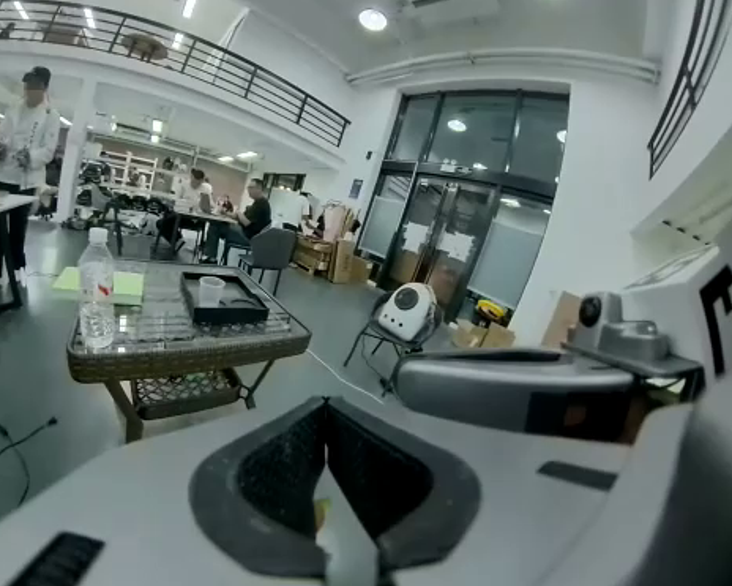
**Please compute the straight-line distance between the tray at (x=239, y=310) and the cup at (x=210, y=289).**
Approx. 9.9 centimeters.

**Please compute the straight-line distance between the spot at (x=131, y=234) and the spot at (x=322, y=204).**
Approx. 408.9 centimeters.

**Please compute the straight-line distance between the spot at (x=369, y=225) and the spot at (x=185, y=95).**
Approx. 432.7 centimeters.

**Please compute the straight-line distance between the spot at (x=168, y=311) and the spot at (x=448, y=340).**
Approx. 347.8 centimeters.

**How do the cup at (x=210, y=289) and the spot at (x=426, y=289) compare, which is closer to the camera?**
The cup at (x=210, y=289).

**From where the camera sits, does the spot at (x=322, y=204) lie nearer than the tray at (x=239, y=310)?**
Nope.

